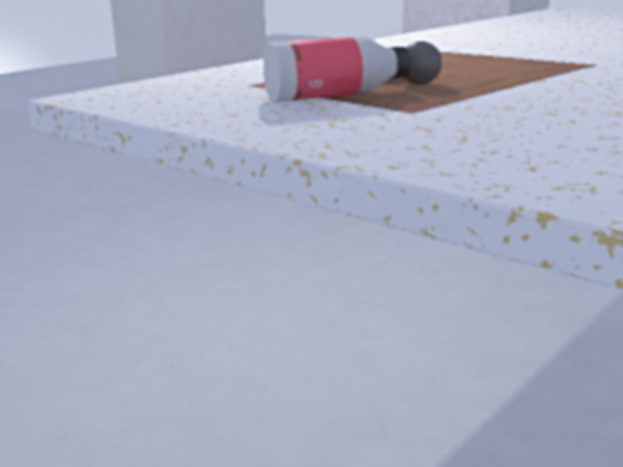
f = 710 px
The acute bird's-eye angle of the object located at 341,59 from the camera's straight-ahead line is 70 deg.
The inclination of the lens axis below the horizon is 22 deg.
